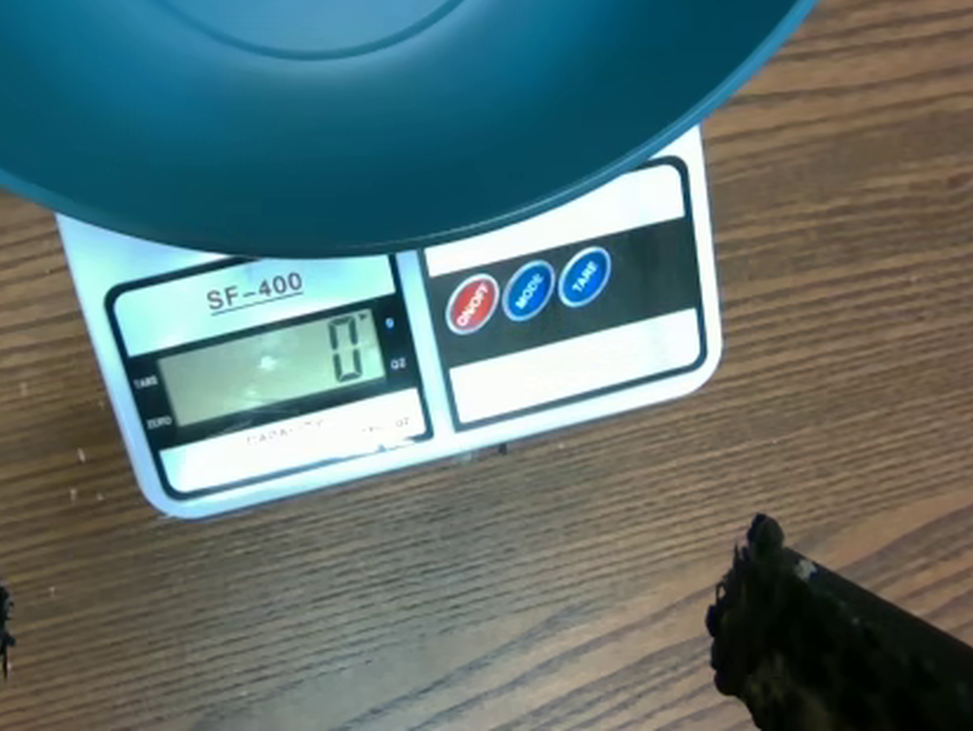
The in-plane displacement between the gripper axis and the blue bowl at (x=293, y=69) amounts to 19 millimeters left and 45 millimeters up.
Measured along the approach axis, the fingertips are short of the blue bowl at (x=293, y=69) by 107 millimeters.
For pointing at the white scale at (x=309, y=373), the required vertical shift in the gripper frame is down.
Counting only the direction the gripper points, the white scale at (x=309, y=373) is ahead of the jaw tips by 90 millimeters.
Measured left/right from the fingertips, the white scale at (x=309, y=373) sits 16 millimeters left.
